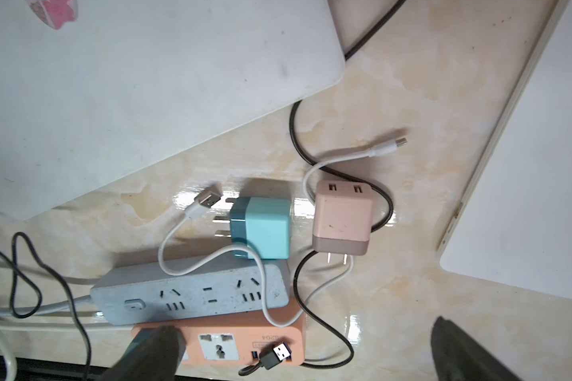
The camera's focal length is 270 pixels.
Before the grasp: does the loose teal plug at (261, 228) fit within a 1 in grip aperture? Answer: Nope
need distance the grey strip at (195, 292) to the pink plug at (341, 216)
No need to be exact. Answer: ~6 in
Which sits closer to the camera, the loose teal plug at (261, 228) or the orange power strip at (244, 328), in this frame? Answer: The loose teal plug
